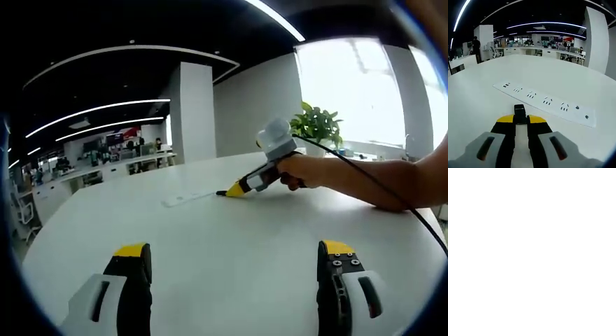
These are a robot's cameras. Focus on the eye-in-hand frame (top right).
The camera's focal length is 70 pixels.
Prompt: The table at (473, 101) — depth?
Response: 5.6 inches

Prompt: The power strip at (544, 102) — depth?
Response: 6.5 inches

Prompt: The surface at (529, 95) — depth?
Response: 7.2 inches

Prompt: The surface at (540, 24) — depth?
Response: 142.4 inches

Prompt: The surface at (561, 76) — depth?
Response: 11.8 inches

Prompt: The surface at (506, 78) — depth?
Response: 10.1 inches

